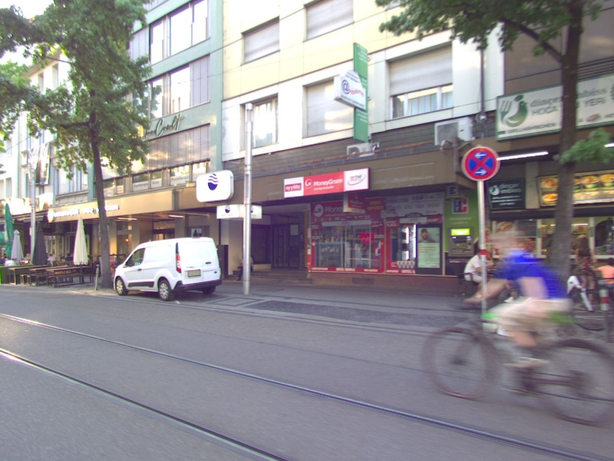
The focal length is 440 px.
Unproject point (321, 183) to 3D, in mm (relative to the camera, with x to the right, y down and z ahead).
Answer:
(407, -1329, 13032)

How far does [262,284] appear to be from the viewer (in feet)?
55.2

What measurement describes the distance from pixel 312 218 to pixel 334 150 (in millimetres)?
2488

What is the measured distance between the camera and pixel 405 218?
46.7 ft

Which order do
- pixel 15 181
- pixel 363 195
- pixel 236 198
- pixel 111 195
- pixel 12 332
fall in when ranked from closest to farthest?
pixel 12 332 → pixel 363 195 → pixel 236 198 → pixel 111 195 → pixel 15 181

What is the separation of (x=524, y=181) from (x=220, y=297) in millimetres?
9027

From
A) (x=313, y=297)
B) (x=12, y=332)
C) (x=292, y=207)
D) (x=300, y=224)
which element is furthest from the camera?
(x=300, y=224)

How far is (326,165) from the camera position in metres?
13.3

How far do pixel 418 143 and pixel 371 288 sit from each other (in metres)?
4.68

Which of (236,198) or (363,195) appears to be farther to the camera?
(236,198)

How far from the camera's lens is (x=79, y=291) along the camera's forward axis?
55.3 ft

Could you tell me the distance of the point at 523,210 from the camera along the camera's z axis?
40.0 feet

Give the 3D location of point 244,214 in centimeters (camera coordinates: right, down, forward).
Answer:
(-227, -58, 1611)

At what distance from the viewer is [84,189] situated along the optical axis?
26.7 m

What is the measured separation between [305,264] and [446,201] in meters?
8.05

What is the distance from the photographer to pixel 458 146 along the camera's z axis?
1064cm

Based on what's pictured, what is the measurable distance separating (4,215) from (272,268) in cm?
1599

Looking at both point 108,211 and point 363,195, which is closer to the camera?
point 363,195

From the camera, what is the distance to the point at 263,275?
59.0 feet

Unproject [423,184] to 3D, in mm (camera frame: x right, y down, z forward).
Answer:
(2898, -1114, 11284)

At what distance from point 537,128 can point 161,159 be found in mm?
17286

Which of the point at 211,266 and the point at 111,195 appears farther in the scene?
the point at 111,195

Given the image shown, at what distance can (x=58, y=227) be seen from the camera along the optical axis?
1091 inches
